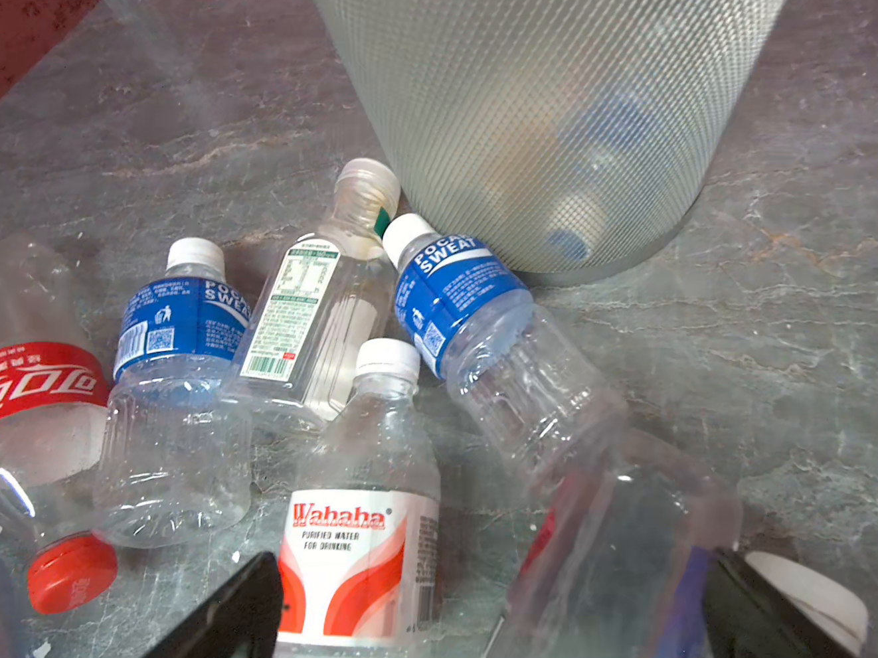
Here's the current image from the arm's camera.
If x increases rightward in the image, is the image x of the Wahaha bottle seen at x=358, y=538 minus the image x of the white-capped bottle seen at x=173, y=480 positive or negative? positive
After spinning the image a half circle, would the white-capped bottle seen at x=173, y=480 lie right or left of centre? right
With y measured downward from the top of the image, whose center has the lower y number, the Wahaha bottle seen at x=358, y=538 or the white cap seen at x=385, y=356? the white cap
